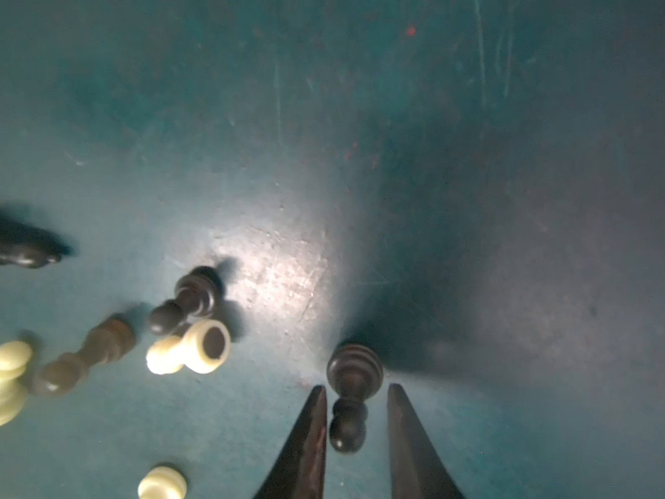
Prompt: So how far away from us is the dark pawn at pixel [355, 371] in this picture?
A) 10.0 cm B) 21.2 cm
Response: A

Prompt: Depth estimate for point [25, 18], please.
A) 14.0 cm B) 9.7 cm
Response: B

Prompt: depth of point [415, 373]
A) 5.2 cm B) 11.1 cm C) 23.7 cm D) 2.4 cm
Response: B

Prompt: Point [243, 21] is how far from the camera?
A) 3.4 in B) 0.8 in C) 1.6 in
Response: A

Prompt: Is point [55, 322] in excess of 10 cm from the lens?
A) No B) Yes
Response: B

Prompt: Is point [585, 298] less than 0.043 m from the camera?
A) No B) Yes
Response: A

